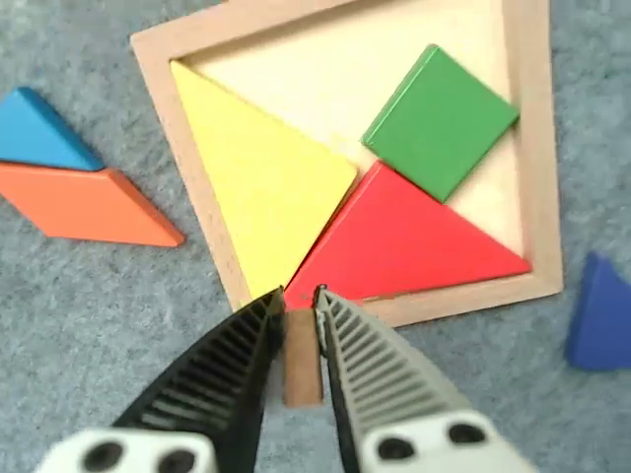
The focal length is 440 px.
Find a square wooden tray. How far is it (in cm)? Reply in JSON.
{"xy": [536, 149], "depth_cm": 14.2}
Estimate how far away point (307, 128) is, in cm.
14.9
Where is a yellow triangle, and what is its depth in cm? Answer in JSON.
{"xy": [262, 186], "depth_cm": 14.8}
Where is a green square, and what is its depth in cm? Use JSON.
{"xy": [442, 121], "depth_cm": 13.9}
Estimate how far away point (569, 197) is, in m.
0.16
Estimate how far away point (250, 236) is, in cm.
15.6
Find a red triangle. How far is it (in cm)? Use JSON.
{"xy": [403, 241], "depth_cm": 15.5}
